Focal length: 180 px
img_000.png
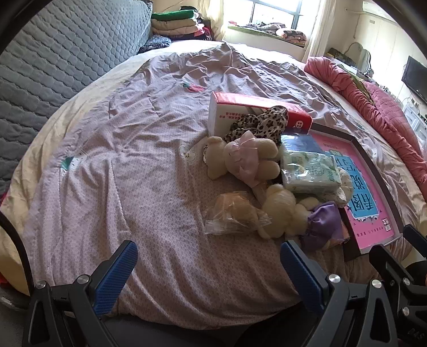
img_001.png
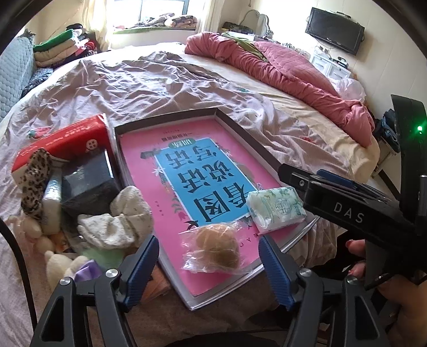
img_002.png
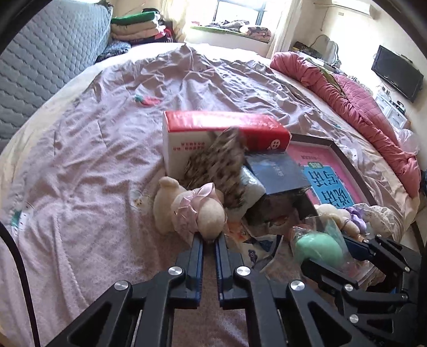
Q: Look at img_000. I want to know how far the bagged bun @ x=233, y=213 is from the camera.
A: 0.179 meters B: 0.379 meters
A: A
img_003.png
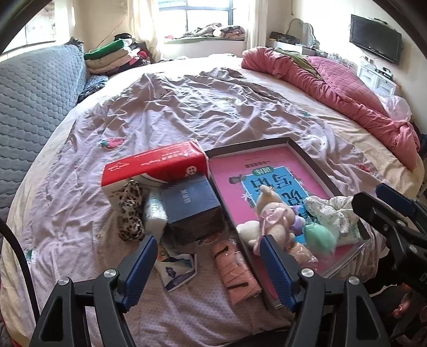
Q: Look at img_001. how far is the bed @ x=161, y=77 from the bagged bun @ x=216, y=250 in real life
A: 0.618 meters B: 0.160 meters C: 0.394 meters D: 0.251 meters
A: A
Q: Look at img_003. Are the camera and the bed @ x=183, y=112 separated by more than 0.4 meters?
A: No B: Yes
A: B
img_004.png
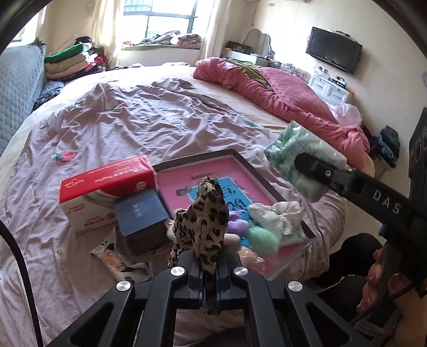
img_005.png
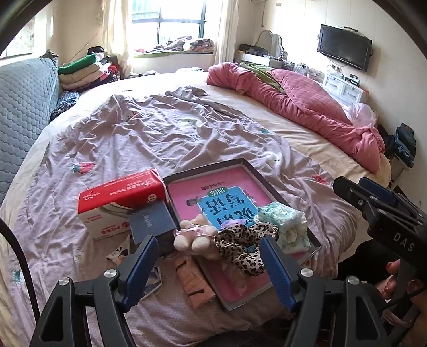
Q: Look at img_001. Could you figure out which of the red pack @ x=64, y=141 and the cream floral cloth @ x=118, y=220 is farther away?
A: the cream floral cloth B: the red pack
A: B
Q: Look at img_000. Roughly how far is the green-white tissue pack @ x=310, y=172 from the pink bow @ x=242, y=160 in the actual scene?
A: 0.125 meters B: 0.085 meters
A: B
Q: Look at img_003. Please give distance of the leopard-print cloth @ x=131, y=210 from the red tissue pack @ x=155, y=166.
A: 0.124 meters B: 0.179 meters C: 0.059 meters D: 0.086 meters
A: D
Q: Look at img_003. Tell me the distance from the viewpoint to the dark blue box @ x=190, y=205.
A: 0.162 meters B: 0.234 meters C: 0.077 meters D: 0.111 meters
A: B
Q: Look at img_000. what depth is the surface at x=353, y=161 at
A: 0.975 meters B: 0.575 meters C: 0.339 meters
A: C
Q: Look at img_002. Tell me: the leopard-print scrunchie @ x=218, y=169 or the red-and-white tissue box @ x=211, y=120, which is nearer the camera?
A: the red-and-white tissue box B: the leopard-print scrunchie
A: B
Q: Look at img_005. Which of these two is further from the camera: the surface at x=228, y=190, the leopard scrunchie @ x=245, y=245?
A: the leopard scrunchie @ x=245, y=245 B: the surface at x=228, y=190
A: B
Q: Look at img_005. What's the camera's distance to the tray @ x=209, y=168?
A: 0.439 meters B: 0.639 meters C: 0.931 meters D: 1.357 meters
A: A
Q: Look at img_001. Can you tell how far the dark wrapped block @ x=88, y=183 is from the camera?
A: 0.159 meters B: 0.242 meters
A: A
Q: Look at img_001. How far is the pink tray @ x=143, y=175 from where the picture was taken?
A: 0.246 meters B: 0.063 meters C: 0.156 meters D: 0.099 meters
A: A
